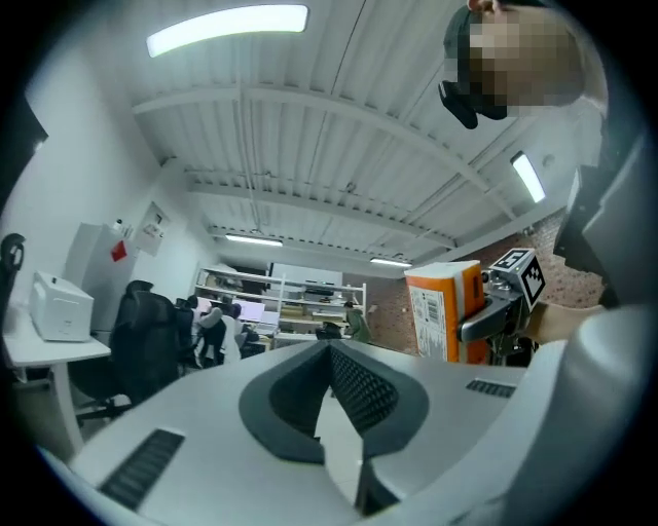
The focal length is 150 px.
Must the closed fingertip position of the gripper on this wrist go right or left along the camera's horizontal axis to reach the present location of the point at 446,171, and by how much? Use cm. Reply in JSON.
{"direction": "right", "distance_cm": 199.6}

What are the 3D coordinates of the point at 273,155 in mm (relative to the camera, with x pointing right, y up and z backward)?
(-1106, 1850, -2338)

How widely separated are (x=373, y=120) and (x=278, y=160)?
177.8 cm

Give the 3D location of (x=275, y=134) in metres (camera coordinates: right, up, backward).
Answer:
(-0.968, 1.989, -1.955)

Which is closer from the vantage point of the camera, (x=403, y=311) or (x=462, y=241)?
(x=462, y=241)

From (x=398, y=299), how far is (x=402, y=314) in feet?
2.24

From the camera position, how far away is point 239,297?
415.5 centimetres

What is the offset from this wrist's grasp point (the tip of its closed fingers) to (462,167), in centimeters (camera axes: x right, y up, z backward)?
(203.3, 154.0, -176.2)

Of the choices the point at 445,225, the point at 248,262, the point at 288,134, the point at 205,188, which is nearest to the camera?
the point at 288,134

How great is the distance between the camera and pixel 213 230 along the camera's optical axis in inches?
171.21

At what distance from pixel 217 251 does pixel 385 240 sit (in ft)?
19.36

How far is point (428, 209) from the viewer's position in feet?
10.64

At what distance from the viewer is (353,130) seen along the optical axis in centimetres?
190.6

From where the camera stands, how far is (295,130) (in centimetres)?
192.7

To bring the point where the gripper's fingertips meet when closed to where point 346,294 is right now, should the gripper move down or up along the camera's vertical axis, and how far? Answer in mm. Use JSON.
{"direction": "down", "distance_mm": 1234}

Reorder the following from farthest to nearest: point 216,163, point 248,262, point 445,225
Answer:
point 248,262 → point 445,225 → point 216,163

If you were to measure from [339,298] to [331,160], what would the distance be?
4.11 metres

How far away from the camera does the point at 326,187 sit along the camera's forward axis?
10.008 feet

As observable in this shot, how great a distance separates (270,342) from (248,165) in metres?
3.59

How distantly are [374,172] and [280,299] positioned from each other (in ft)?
13.36

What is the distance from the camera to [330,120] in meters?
1.78

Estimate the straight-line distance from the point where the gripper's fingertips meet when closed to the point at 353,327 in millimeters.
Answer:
3744

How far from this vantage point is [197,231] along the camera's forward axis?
365.8 cm

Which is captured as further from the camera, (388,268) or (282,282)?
(388,268)

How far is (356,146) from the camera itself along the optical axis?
2148 mm

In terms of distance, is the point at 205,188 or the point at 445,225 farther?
the point at 445,225

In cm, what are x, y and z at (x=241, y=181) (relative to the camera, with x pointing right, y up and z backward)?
(-208.0, 171.3, -286.0)
